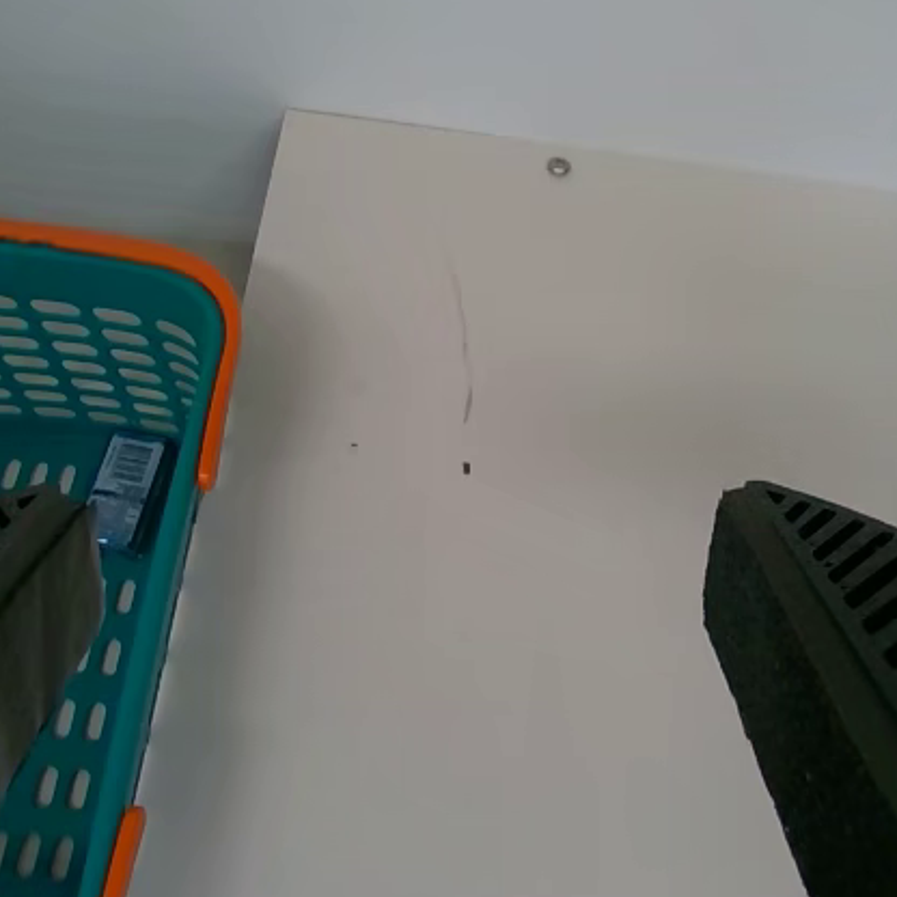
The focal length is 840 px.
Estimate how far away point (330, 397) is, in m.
0.436
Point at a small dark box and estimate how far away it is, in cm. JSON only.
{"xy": [130, 494], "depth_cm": 52.7}
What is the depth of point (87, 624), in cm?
11.1
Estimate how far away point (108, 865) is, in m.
0.283
